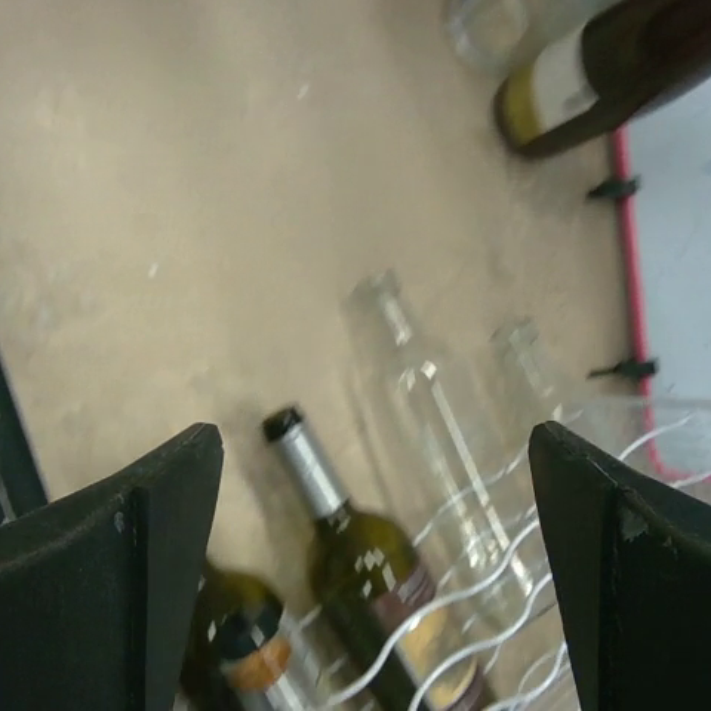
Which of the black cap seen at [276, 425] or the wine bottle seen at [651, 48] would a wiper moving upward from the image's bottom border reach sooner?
The black cap
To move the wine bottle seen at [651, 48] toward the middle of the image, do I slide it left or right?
Left
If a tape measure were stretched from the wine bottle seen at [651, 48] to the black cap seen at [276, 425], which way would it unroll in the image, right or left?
Left
